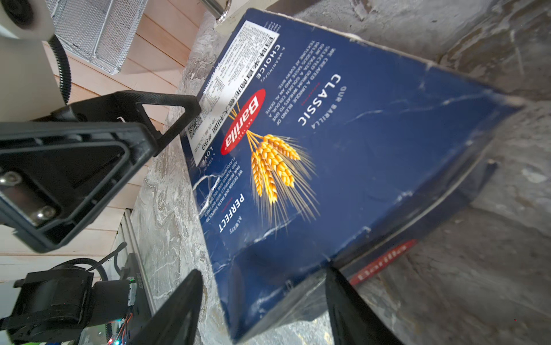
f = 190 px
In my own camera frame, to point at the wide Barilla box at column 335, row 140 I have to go up.
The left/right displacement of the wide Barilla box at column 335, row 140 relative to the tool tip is 3.4 centimeters right.
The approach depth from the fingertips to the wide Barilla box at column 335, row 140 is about 2.0 centimeters.
